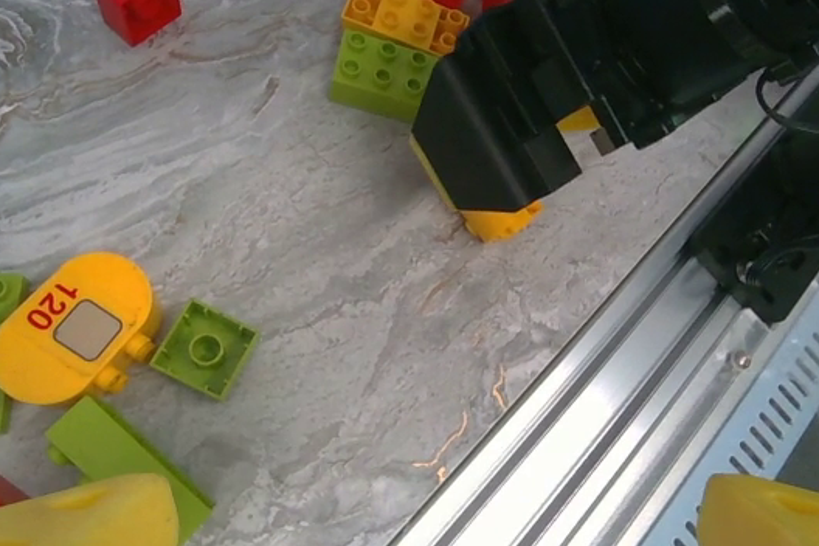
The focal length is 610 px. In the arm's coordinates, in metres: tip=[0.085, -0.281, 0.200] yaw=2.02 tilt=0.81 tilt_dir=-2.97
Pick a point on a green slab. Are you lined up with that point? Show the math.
Green slab: at (126, 450)
Where the gripper would land, going straight down: (317, 493)
Gap right in the picture ≈ -0.073 m
Gap up in the picture ≈ 0.015 m
Picture right, in the arm's axes = (cos(yaw), sin(yaw)) = (cos(2.02), sin(2.02)) = (-0.434, 0.901)
Picture up, in the arm's axes = (-sin(yaw), cos(yaw)) = (-0.901, -0.434)
Move = gap right × picture right + gap up × picture up = -0.073 × (-0.434, 0.901) + 0.015 × (-0.901, -0.434) = (0.018, -0.072) m
New position = tip + move = (0.085, -0.281) + (0.018, -0.072) = (0.103, -0.353) m
Length of the move = √(0.018² + (-0.072)²) = 0.074 m
Lined up (within 0.02 m)? 0.074 ≥ 0.02, so no
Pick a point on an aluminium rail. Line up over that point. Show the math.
Aluminium rail: at (622, 419)
Where the gripper would land, going straight down: (317, 493)
Gap right in the picture ≈ 0.152 m
Gap up in the picture ≈ 0.037 m
Picture right, in the arm's axes = (cos(yaw), sin(yaw)) = (cos(2.02), sin(2.02)) = (-0.434, 0.901)
Picture up, in the arm's axes = (-sin(yaw), cos(yaw)) = (-0.901, -0.434)
Move = gap right × picture right + gap up × picture up = 0.152 × (-0.434, 0.901) + 0.037 × (-0.901, -0.434) = (-0.099, 0.121) m
New position = tip + move = (0.085, -0.281) + (-0.099, 0.121) = (-0.014, -0.160) m
Length of the move = √((-0.099)² + 0.121²) = 0.156 m
Lined up before moving (within 0.02 m)? 0.156 ≥ 0.02, so no
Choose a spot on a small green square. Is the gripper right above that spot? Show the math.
Small green square: at (205, 349)
Where the gripper would land, going straight down: (317, 493)
Gap right in the picture ≈ -0.051 m
Gap up in the picture ≈ 0.057 m
Picture right, in the arm's axes = (cos(yaw), sin(yaw)) = (cos(2.02), sin(2.02)) = (-0.434, 0.901)
Picture up, in the arm's axes = (-sin(yaw), cos(yaw)) = (-0.901, -0.434)
Move = gap right × picture right + gap up × picture up = -0.051 × (-0.434, 0.901) + 0.057 × (-0.901, -0.434) = (-0.029, -0.071) m
New position = tip + move = (0.085, -0.281) + (-0.029, -0.071) = (0.056, -0.352) m
Length of the move = √((-0.029)² + (-0.071)²) = 0.077 m
Lined up (within 0.02 m)? 0.077 ≥ 0.02, so no
